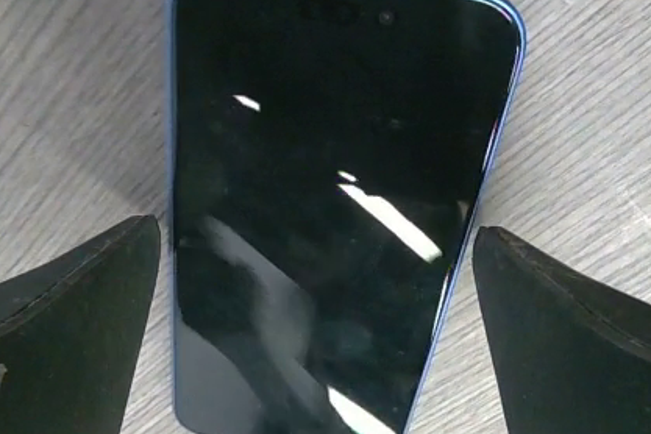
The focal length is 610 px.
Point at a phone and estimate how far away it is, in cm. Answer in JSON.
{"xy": [342, 92], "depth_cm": 13.4}
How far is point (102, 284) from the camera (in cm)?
11.5
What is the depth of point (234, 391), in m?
0.180
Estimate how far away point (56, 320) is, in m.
0.095
